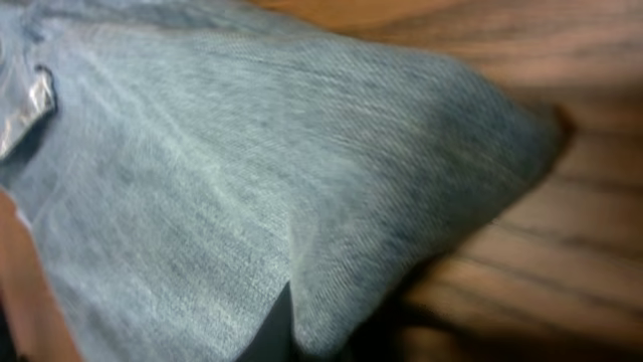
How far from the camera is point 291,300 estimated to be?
7.8 cm

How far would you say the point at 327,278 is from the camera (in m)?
0.079

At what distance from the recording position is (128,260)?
0.191 m

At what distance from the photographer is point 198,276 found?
0.150 m

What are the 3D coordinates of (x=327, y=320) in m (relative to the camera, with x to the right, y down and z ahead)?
(0.002, 0.030, 0.069)

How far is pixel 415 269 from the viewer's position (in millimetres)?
84

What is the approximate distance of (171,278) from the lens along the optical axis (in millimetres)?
164

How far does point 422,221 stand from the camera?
78 mm

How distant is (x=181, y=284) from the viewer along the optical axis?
6.23 inches

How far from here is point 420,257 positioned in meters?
0.081
